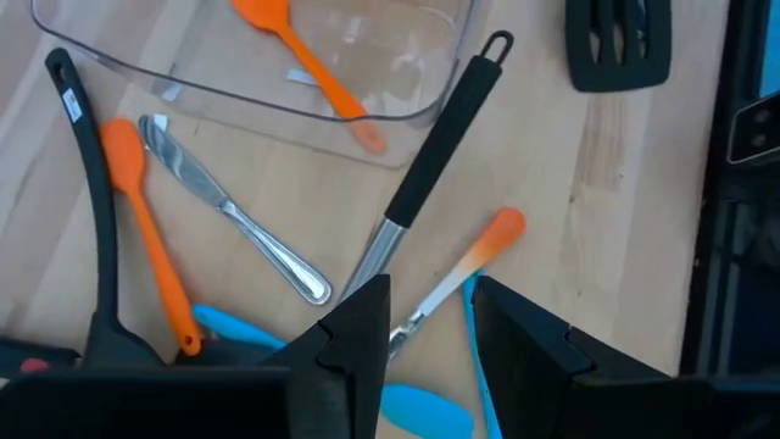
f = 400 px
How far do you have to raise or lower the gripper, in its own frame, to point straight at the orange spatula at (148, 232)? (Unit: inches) Down by 2.0 inches
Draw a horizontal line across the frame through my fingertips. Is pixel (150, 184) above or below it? Above
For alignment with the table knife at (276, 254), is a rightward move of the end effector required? No
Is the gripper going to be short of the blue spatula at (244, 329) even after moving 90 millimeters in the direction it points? Yes
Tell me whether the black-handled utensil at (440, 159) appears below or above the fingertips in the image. Above
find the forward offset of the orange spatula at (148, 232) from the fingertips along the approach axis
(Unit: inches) ~7.0 inches
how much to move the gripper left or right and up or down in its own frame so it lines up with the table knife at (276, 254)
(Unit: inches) Left by 3.9 inches, down by 2.7 inches
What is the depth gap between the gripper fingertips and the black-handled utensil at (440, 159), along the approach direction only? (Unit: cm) ~13.5 centimeters
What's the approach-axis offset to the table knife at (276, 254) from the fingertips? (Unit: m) ~0.174 meters
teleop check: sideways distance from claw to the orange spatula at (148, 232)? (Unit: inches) Left by 7.7 inches
